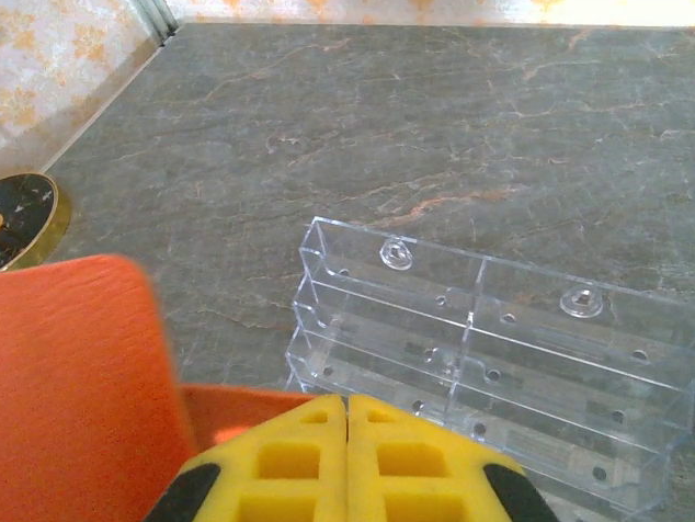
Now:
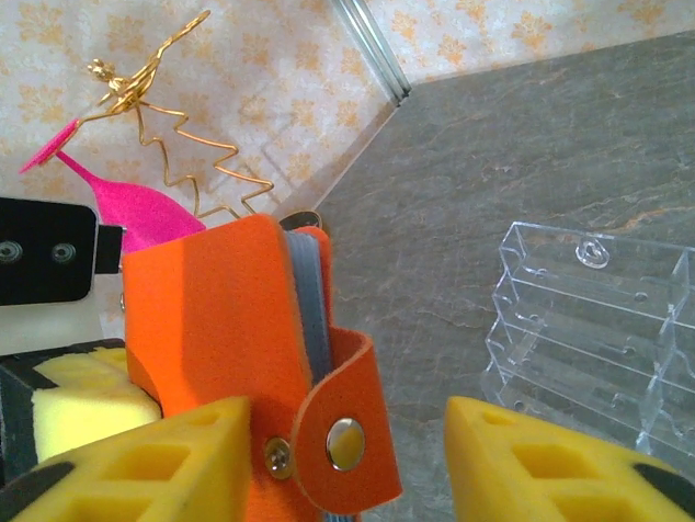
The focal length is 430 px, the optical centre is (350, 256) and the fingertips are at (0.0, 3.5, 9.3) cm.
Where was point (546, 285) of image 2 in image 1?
[349, 289]
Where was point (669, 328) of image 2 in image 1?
[469, 334]
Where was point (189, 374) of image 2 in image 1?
out of view
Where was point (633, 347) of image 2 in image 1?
[435, 353]
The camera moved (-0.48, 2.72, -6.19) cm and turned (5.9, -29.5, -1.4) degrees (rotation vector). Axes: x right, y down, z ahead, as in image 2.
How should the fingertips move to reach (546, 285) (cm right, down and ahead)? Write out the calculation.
In image 1: (349, 289)
Lens distortion: small
Corrected for the turn = (349, 289) rotated by (-5.9, 29.5, 1.4) degrees = (592, 346)
Parallax in y = 346 - 285 = 61 px
Pixels from centre = 346 - 256 = 90 px
Depth = (focal length * move down - pixels from centre * move ahead) / parallax = (430 * 2.72 - 90 * (-6.19)) / 61 = (1169.6 - (-557.1)) / 61 = 1726.7 / 61 = 28.3 cm
Right of the camera = (x - centre x) * depth / focal length = (546 - 350) * 28.3 / 430 = 12.9 cm
Down from the camera = (y - centre y) * depth / focal length = (285 - 256) * 28.3 / 430 = 1.9 cm
Offset = (right, down, depth) - fingertips = (12.9, 1.9, 28.3) - (0.0, 3.5, 9.3) = (12.9, -1.6, 19.0) cm
If I closed now, would that point be between the fingertips? no
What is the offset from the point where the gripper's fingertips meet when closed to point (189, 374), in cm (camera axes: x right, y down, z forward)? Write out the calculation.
In image 1: out of view, so can't triangulate
Estimated depth ~ 10.7 cm
Right of the camera = (x - centre x) * depth / focal length = (189 - 350) * 10.7 / 430 = -4.0 cm
Down from the camera = (y - centre y) * depth / focal length = (374 - 256) * 10.7 / 430 = 2.9 cm
Offset = (right, down, depth) - fingertips = (-4.0, 2.9, 10.7) - (0.0, 3.5, 9.3) = (-4.0, -0.6, 1.4) cm
If I closed now, would that point be between the fingertips? maybe
